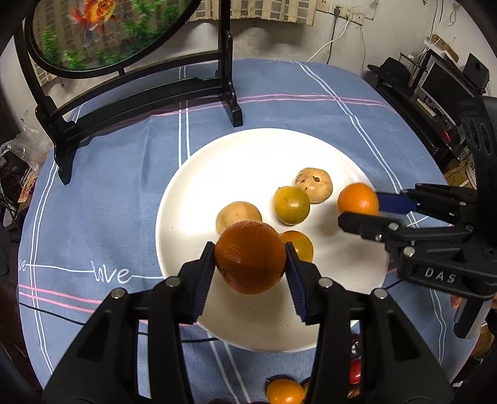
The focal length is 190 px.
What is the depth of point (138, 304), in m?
0.062
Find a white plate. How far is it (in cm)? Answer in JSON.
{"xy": [242, 166], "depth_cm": 23.4}
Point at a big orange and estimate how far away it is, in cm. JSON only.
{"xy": [249, 250], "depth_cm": 9.3}
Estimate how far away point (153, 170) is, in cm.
23.8
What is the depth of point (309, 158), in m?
0.239
